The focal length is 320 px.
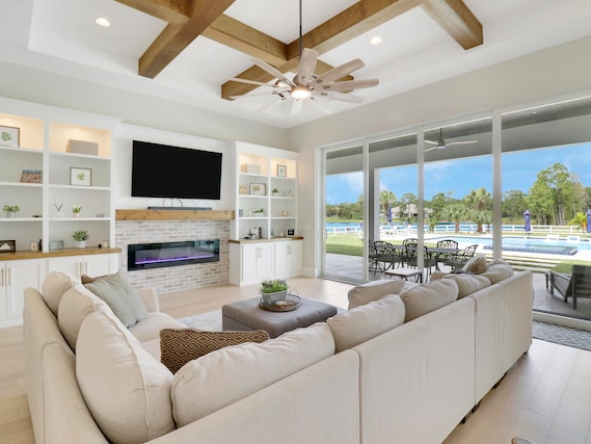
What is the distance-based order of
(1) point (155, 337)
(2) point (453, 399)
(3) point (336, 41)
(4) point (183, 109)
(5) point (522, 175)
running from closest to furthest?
(2) point (453, 399), (1) point (155, 337), (3) point (336, 41), (5) point (522, 175), (4) point (183, 109)

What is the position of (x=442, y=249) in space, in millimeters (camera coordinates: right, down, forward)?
(2362, 432, 5176)

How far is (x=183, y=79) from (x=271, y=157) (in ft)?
7.72

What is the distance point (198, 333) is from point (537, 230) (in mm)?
4601

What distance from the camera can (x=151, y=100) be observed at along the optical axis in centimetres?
532

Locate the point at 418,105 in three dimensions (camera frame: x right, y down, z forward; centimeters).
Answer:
(197, -187, 518)

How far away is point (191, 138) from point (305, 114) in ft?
7.65

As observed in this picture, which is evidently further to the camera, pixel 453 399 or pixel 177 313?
pixel 177 313

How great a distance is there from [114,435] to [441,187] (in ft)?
17.1

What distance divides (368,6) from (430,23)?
1.06 m

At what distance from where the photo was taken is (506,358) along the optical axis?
259 centimetres

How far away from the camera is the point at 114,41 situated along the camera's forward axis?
405cm

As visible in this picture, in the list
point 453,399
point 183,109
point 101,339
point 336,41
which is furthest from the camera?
point 183,109

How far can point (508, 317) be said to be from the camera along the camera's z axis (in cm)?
259

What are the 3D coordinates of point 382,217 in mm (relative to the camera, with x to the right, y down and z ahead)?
(1614, -79, 5961)

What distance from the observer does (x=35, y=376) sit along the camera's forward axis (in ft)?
5.20

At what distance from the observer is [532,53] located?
13.4 ft

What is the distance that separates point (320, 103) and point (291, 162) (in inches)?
65.1

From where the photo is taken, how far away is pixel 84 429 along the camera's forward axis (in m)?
0.82

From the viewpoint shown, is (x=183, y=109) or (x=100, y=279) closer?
(x=100, y=279)

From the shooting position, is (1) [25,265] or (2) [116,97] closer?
(1) [25,265]

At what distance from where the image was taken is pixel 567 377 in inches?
105

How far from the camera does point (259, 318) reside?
280 centimetres
